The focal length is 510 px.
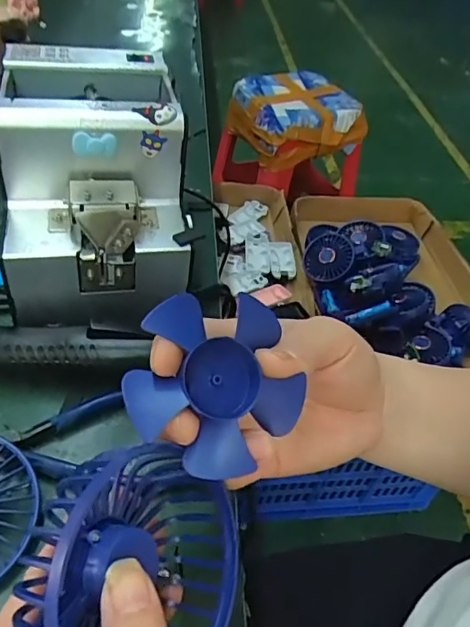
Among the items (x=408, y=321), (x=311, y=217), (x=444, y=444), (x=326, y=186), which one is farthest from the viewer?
(x=326, y=186)

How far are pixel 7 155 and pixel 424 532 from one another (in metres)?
0.468

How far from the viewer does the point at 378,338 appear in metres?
0.772

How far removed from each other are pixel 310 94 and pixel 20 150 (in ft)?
3.813

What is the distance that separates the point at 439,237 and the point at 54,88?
83.5 cm

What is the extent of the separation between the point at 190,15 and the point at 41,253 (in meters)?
0.792

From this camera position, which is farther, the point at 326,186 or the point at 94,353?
the point at 326,186

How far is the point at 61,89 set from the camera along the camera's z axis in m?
0.381

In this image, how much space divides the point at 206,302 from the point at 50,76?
21.1cm

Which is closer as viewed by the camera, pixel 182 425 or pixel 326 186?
pixel 182 425

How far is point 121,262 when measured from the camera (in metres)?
0.338

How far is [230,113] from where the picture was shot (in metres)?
1.345

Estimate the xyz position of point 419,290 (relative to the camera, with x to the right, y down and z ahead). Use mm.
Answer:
(303, -38, 838)

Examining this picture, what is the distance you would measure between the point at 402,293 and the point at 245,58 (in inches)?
82.51

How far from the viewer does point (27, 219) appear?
34.5 cm

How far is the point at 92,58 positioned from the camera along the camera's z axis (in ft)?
1.226

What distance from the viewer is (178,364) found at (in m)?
0.195

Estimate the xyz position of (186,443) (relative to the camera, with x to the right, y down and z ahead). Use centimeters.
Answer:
(-1.8, 4.9, 19.3)

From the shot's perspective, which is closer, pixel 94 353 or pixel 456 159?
pixel 94 353

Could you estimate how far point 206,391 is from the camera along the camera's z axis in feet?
0.676

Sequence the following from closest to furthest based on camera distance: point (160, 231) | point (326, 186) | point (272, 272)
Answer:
point (160, 231), point (272, 272), point (326, 186)

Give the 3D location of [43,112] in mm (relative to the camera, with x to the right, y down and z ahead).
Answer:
(-121, -127, 315)

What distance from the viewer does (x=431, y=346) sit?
0.769 m
